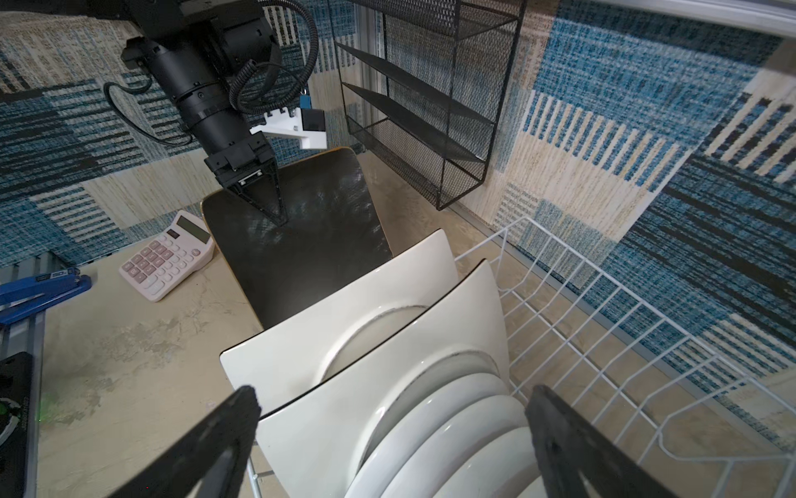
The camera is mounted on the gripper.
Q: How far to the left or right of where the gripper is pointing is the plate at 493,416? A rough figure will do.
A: 3in right
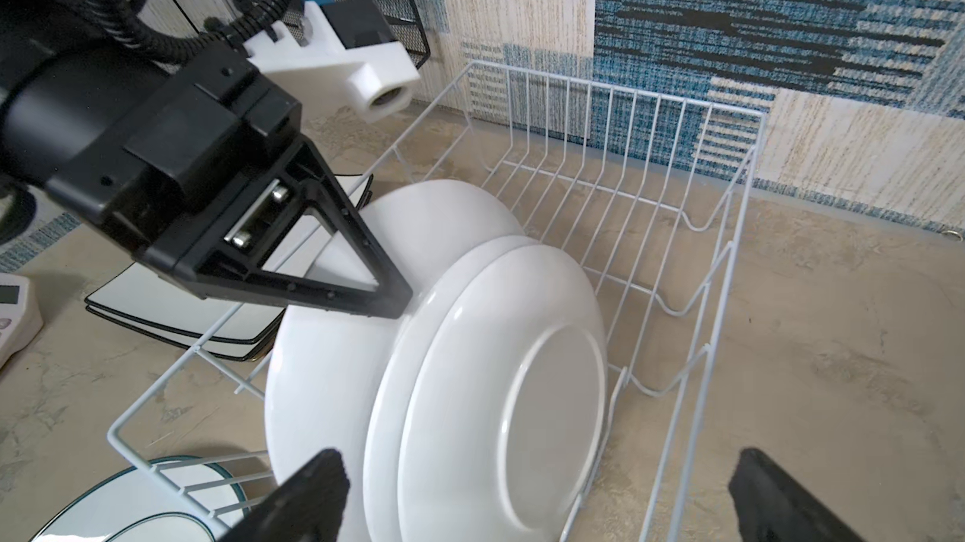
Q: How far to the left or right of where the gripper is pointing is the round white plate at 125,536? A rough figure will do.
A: 13in left
